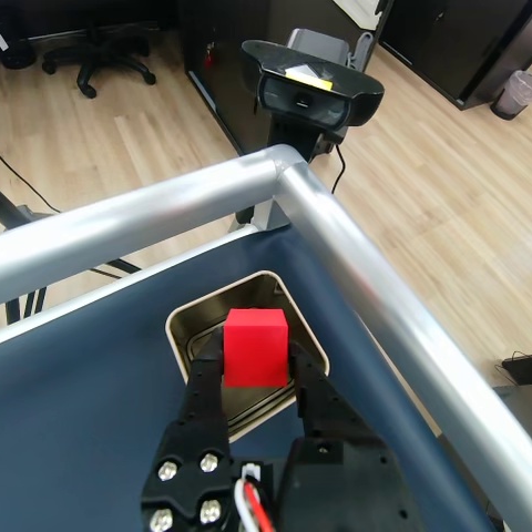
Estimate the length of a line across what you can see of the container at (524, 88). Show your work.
Real span ≈ 17.0 cm
Edge pixels: (505, 84), (527, 105)
Span in pixels = √((527 - 505)² + (105 - 84)²) = 30 px
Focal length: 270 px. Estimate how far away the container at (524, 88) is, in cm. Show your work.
Depth = focal length · real span / span in pixels = 270 · 17.0 / 30 = 153.0 cm
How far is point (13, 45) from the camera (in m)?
1.103
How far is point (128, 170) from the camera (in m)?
0.988
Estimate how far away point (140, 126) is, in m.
1.086
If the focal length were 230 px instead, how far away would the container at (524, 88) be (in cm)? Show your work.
Depth = focal length · real span / span in pixels = 230 · 17.0 / 30 = 130.3 cm
